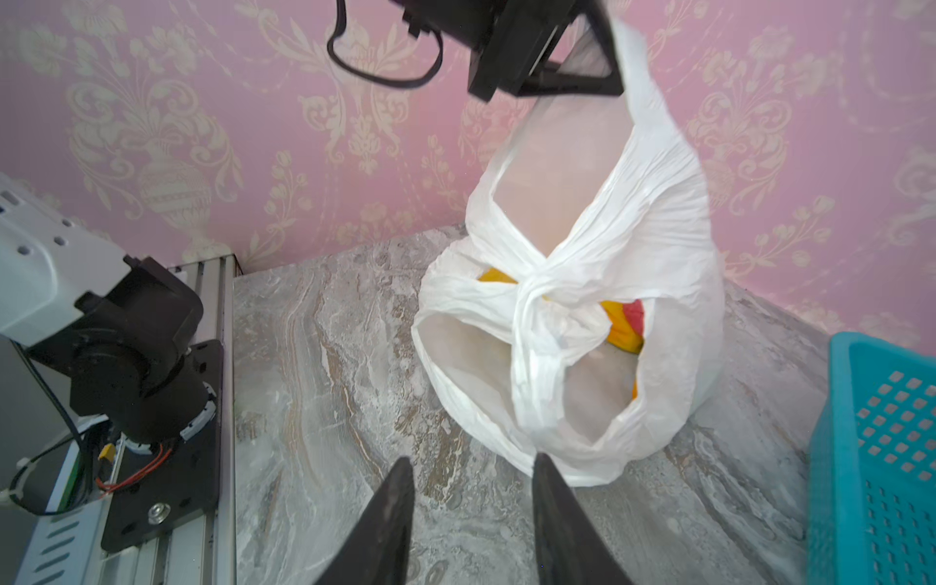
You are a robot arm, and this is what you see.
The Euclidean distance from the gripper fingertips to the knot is 107 millimeters.
